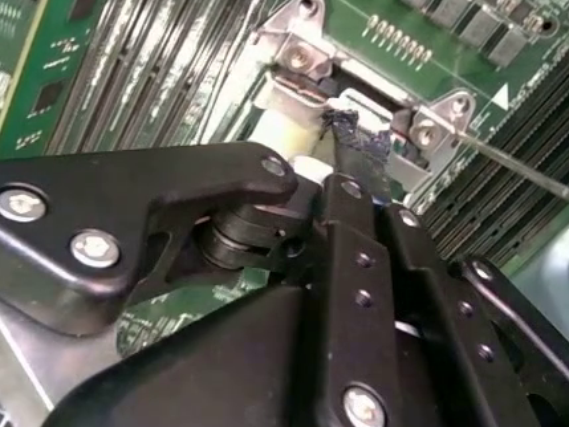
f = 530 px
- Where along the depth axis is point x=458, y=31, counting from the camera? In mm, please.
= 143
- Has point x=374, y=382 got more than 40mm of space between it and the camera? Yes or no?
= yes
- Range to point x=153, y=101? In mm, please.
= 164
- Along the viewing direction, how far away is point x=381, y=367? In mm, please.
= 71
- What distance is there between point x=381, y=367 and point x=458, y=31? In mm, please.
= 108
